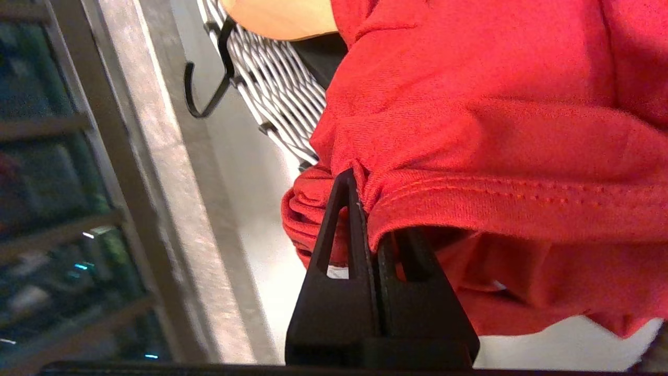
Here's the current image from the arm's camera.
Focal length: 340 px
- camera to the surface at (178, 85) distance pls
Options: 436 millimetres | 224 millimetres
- 436 millimetres
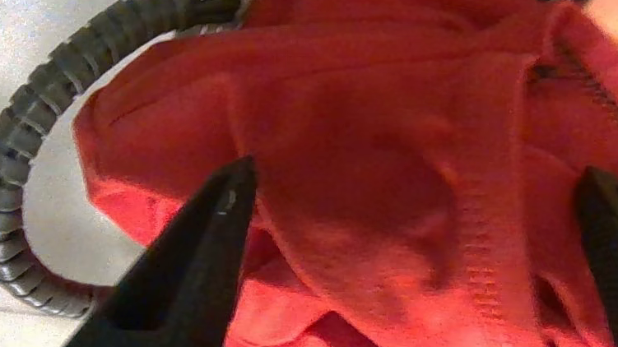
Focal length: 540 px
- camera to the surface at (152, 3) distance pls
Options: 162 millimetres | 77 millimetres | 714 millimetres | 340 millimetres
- 162 millimetres
